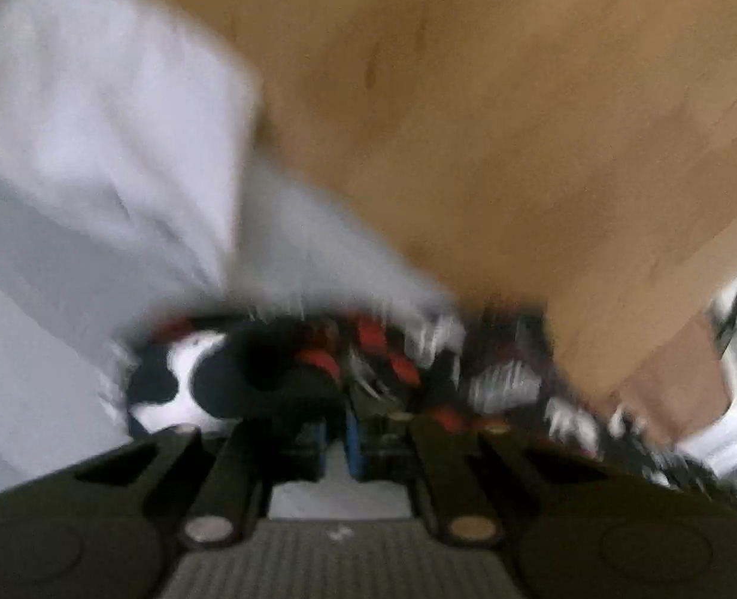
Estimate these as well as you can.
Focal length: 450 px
the wooden table located at x=479, y=90/the spot at pixel x=99, y=349 farther from lens ... The wooden table located at x=479, y=90.
the spot at pixel x=485, y=190 depth ... 395mm.
the white cloth located at x=60, y=120 distance from viewpoint ... 183mm.
